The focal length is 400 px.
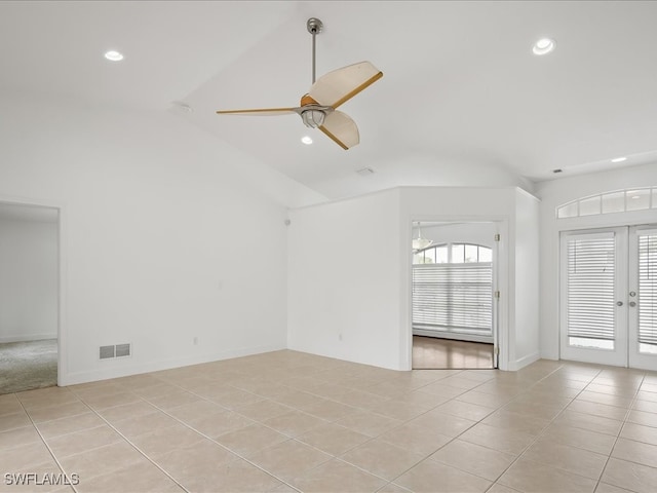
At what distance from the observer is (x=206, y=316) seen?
6.05 metres

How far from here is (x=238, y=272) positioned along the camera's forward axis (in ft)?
21.3

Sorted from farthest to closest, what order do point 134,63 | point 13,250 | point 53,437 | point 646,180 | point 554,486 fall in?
point 13,250
point 646,180
point 134,63
point 53,437
point 554,486

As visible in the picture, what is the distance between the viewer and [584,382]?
4.99 meters

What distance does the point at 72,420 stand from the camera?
361 centimetres

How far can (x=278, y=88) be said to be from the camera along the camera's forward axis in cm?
470

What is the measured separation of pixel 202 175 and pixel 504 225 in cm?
447

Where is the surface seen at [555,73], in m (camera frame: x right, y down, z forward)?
(2.16, -1.65, 3.85)

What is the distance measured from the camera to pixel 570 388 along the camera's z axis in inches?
185

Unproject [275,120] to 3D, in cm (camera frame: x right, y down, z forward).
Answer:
(-72, -171, 550)

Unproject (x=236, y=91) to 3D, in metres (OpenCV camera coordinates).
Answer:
(-1.11, -1.87, 4.88)

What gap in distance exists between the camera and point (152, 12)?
333 centimetres

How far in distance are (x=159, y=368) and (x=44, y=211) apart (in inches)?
147

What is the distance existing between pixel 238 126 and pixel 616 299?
6022mm

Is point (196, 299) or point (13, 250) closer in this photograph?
point (196, 299)

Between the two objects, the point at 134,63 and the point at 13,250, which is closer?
the point at 134,63

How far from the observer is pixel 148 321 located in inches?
214

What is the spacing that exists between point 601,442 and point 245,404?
3.12m

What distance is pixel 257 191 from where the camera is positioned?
6840 millimetres

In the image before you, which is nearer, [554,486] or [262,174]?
[554,486]

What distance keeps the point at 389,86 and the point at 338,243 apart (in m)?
2.74

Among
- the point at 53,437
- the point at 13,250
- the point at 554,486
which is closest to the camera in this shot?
the point at 554,486

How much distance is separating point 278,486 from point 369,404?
175 cm
